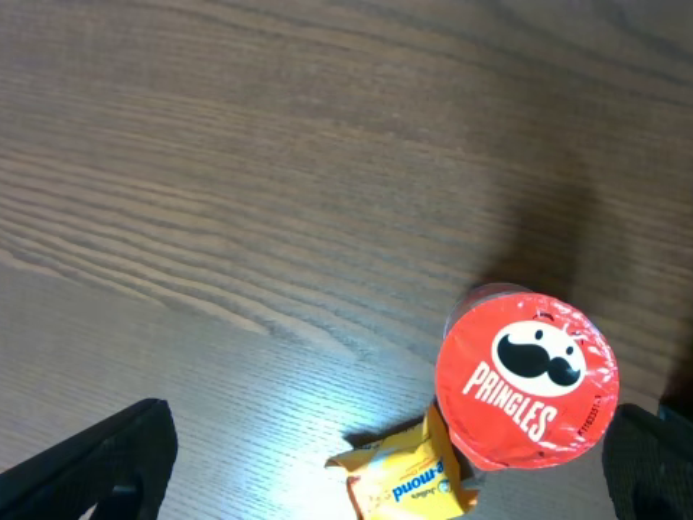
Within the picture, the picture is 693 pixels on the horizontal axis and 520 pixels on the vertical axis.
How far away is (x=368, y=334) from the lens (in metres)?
0.295

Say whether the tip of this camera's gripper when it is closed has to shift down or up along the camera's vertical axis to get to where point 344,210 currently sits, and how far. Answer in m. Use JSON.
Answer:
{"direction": "up", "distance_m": 0.065}

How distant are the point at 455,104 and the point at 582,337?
0.556ft

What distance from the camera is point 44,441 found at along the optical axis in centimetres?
35.0

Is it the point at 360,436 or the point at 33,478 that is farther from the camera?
the point at 360,436

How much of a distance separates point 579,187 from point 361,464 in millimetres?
206

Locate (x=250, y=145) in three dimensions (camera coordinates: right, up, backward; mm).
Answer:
(-63, 76, -316)

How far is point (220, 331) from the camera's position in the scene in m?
0.319

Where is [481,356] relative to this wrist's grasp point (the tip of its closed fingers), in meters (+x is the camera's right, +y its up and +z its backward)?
(0.047, -0.005, -0.090)

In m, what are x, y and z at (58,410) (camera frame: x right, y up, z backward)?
(-0.203, -0.107, -0.347)

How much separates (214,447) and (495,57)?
12.16 inches

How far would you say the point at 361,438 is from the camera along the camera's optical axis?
29.5cm

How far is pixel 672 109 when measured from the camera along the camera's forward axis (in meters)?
0.255

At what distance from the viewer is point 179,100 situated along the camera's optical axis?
32.9 cm

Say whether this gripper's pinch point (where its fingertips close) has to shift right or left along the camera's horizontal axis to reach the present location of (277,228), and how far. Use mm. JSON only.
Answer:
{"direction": "left", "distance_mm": 51}

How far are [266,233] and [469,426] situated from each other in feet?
0.602

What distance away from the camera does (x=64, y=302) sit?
34.8 centimetres

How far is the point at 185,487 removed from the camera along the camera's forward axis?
12.73 inches

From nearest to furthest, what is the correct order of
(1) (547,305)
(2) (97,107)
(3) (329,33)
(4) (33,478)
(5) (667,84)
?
(4) (33,478), (1) (547,305), (5) (667,84), (3) (329,33), (2) (97,107)

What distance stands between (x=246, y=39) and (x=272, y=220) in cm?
12.3

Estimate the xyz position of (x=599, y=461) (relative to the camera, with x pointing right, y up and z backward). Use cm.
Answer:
(14.9, -11.8, -26.2)

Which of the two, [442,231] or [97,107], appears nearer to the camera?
[442,231]

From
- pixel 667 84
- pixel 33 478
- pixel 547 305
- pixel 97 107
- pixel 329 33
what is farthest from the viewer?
pixel 97 107

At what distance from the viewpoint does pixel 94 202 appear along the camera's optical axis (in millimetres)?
343

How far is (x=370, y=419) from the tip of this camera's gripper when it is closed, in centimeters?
21.0

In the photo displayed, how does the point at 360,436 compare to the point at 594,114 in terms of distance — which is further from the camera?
the point at 360,436

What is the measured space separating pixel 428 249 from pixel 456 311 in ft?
0.208
